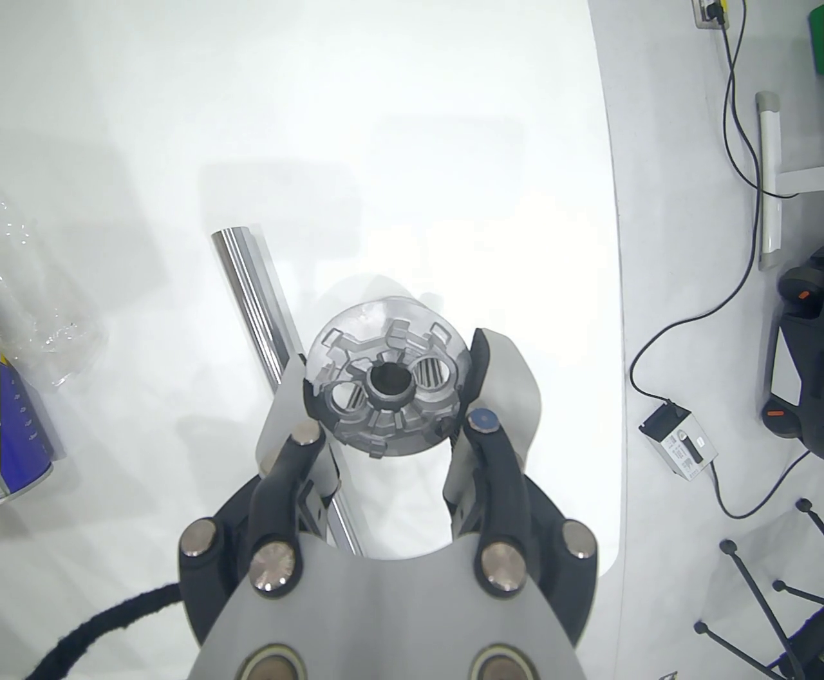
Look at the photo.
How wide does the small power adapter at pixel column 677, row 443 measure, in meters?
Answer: 0.135 m
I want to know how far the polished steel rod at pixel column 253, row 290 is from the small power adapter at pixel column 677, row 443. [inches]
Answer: 44.3 in
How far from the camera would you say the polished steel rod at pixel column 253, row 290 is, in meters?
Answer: 0.140 m
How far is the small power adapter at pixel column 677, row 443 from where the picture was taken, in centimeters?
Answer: 83.0 cm
